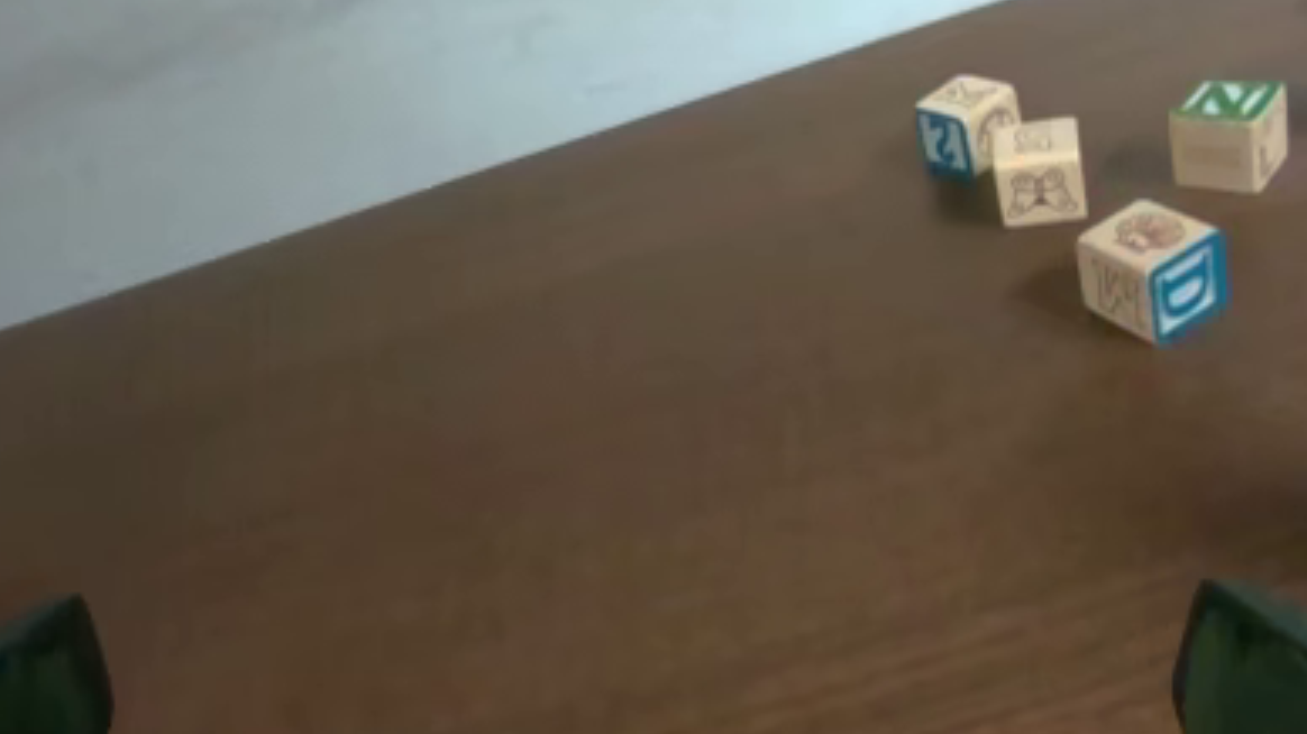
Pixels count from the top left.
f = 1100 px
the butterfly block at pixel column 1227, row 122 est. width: 4 centimeters.
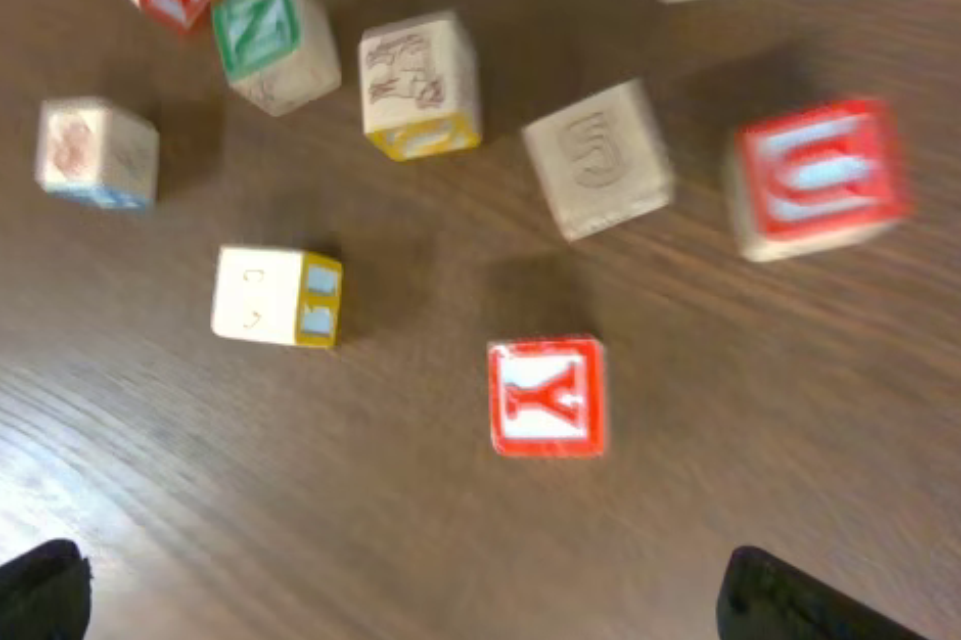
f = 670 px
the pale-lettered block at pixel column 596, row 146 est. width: 3 centimeters.
